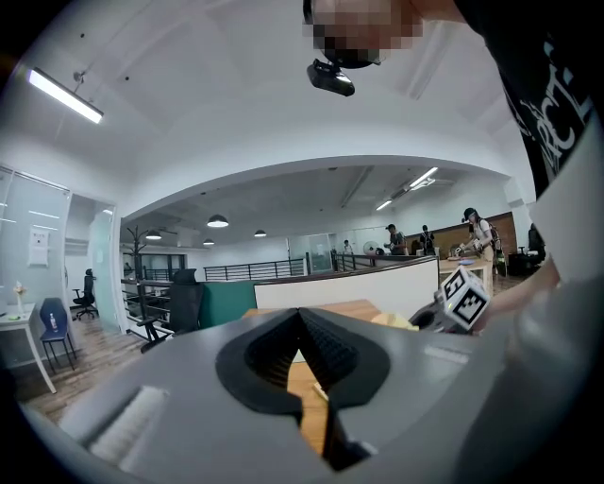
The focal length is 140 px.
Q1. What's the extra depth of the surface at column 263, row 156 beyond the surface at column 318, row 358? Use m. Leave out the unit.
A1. 1.26

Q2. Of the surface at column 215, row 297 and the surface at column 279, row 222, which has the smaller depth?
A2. surface at column 215, row 297

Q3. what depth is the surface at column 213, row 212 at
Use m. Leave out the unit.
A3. 4.17

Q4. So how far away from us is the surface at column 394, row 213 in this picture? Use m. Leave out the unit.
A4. 4.41

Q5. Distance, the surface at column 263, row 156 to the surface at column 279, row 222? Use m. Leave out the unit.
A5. 3.25

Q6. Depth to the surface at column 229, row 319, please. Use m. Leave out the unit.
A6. 1.21

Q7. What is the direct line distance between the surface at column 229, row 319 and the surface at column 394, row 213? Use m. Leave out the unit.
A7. 5.39

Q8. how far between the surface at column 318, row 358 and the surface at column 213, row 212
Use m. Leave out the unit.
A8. 5.12

